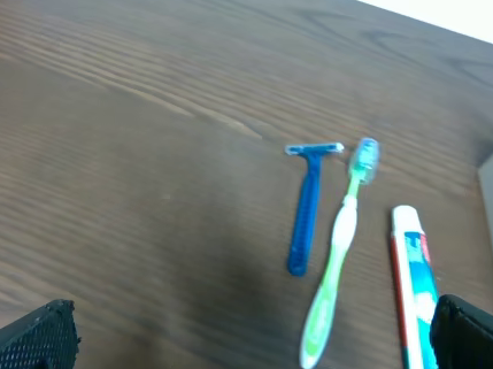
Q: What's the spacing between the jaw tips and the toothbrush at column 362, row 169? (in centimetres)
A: I'd put it at 22.6 centimeters.
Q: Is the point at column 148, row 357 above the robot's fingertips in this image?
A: No.
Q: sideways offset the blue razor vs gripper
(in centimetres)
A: My estimate is 5.6 centimeters to the right.
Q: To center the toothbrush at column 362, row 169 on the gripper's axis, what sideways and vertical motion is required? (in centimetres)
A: It's 9.3 centimeters to the right and 4.6 centimeters down.
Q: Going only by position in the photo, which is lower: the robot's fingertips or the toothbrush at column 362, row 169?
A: In the photo, the robot's fingertips appear lower than the toothbrush at column 362, row 169.
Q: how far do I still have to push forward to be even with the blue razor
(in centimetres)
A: That'd be 21.4 centimeters.
